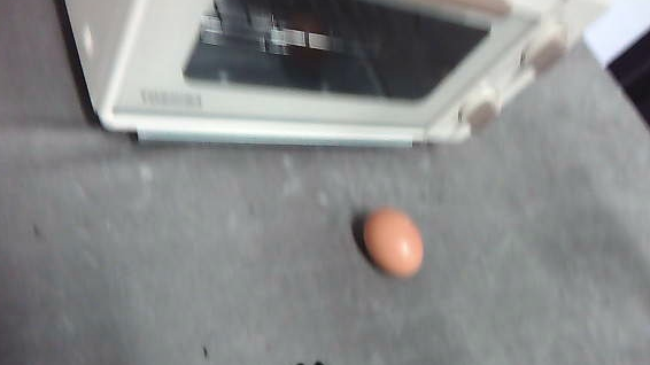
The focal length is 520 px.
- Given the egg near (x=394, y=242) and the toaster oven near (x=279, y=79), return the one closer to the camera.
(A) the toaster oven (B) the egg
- (A)
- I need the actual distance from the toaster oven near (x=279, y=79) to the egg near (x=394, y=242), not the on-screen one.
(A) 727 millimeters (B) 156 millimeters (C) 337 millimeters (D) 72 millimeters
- (B)
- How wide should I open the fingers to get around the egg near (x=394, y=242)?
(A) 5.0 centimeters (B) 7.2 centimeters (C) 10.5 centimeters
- (A)
